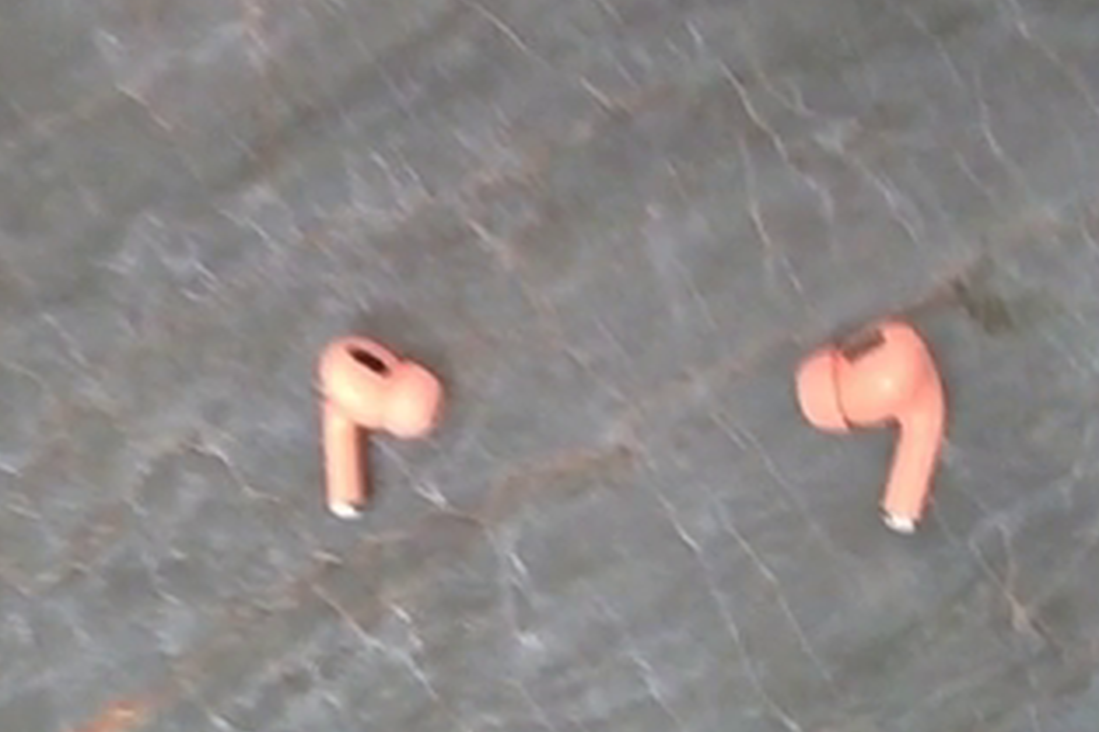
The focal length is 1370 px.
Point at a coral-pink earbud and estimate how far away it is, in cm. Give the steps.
Location: (873, 380)
Endpoints: (846, 341), (925, 501)
Apparent size = √((925 - 846)² + (501 - 341)²) = 178 px
Physical size ≈ 2.9 cm
Distance from the camera = focal length × physical size / apparent size = 1370 × 2.9 / 178 = 22.3 cm
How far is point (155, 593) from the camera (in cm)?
27.2
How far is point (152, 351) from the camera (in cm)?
27.8
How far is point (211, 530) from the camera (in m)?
0.269
